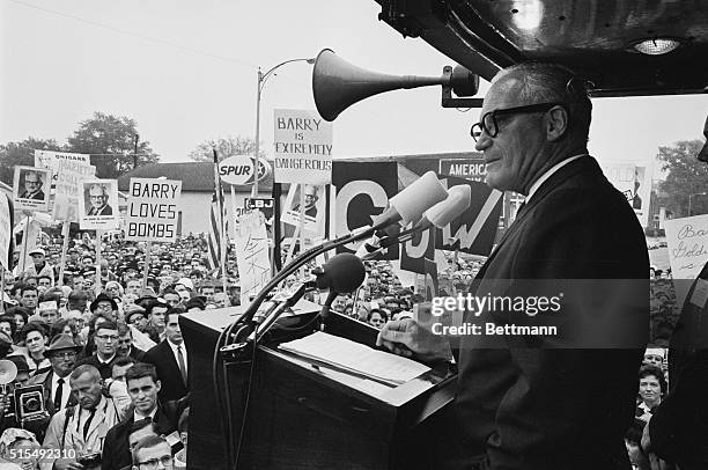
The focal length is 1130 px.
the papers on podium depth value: 1.9 meters.
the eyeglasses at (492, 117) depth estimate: 2.0 meters.
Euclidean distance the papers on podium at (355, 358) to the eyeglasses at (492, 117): 0.5 meters.
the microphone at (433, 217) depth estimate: 2.0 meters.
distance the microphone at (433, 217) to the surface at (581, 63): 0.5 meters.
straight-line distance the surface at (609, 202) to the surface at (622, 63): 0.5 meters.
